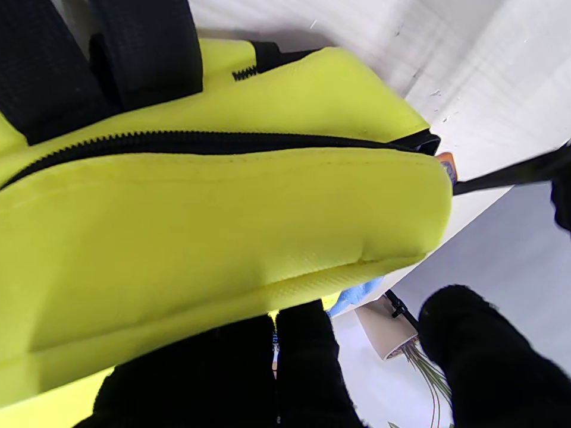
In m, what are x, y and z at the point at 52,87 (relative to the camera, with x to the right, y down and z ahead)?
(-0.060, -0.033, 0.077)

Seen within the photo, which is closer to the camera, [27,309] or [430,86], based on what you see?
[27,309]

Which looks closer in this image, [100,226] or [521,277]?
[100,226]

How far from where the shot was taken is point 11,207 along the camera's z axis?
0.069m

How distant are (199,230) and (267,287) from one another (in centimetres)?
2.5

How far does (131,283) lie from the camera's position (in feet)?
0.251

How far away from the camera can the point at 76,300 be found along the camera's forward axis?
72mm

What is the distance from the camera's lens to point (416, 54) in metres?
0.186

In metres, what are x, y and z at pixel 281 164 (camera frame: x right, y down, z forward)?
(-0.001, -0.014, 0.095)

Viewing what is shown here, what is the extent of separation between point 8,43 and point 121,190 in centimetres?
4.1

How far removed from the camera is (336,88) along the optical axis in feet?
0.415

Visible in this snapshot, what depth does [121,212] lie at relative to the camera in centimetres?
7.6

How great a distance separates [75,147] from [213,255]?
47mm

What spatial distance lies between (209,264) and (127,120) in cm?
4.8

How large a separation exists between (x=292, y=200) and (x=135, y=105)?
0.054 meters

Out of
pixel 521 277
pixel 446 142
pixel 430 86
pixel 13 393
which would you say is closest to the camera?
pixel 13 393

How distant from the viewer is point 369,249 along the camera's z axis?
0.107 metres

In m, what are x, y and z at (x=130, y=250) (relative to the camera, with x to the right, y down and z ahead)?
(-0.038, 0.009, 0.077)

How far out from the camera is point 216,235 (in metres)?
0.085

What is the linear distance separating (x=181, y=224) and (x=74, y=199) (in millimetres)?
26

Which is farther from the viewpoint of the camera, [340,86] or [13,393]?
[340,86]

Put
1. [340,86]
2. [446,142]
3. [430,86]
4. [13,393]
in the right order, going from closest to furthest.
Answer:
1. [13,393]
2. [340,86]
3. [430,86]
4. [446,142]

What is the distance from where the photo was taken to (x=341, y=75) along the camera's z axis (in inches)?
5.00
